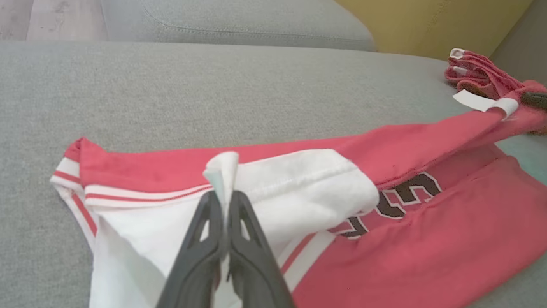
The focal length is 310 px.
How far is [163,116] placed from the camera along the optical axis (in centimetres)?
25.4

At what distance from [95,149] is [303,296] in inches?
6.00

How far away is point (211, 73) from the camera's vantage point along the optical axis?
0.335 metres

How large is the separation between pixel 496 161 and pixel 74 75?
1.385 feet

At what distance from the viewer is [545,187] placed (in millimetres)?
344

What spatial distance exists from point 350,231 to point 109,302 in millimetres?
155

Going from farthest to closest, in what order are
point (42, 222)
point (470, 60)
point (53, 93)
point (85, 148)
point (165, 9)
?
point (165, 9), point (470, 60), point (53, 93), point (85, 148), point (42, 222)

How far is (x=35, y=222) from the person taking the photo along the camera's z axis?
156mm

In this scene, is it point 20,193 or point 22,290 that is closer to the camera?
point 22,290

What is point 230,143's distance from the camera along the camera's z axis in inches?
9.94

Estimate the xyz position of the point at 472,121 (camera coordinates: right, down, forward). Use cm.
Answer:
(17.3, -2.8, 30.1)

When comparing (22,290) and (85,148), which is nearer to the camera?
(22,290)

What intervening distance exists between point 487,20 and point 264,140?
2.532 ft

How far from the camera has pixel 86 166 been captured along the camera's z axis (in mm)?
173

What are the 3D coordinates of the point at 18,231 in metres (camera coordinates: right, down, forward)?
(-0.141, 0.043, 0.149)

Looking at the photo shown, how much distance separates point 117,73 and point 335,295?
26.9 cm

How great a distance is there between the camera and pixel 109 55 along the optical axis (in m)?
0.315

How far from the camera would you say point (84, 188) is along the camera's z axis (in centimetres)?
16.7

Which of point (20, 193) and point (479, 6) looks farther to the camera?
point (479, 6)

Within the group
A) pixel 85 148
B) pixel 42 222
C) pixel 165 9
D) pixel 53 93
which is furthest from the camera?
pixel 165 9

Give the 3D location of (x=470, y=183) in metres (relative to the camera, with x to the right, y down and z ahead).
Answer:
(0.174, 0.027, 0.302)

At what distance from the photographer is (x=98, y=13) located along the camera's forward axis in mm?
1242

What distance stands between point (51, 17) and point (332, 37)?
110.5 centimetres
